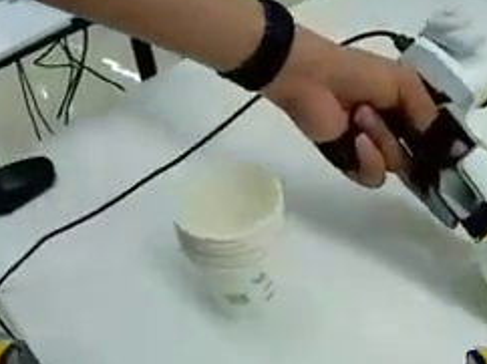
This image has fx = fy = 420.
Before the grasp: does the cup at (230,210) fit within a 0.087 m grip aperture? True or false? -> True
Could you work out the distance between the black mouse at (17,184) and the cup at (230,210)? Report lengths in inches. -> 12.1 in
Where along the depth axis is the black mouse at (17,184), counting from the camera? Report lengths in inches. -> 17.7 in
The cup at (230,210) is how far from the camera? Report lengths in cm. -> 27.4 cm
